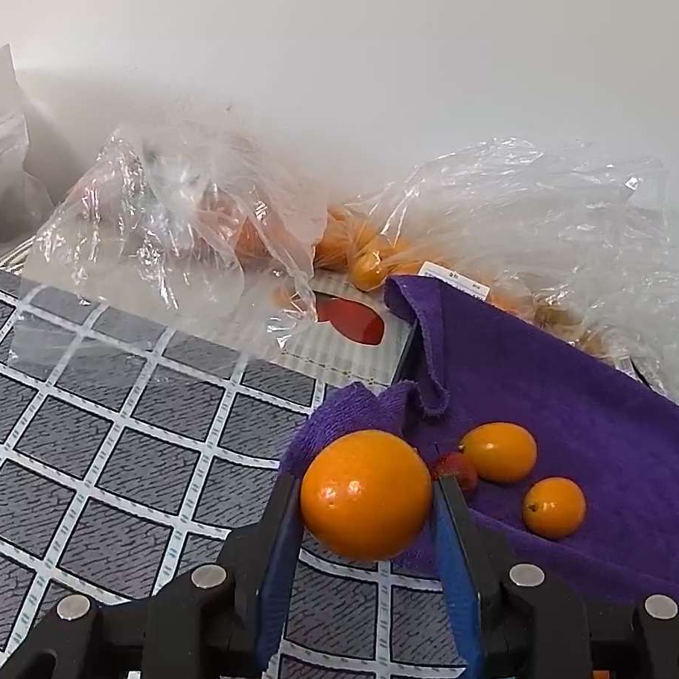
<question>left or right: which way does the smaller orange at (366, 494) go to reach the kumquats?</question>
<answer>Right.</answer>
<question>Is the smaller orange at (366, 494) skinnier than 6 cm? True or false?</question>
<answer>True.</answer>
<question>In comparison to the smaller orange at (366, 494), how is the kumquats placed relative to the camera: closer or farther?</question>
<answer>Farther.</answer>
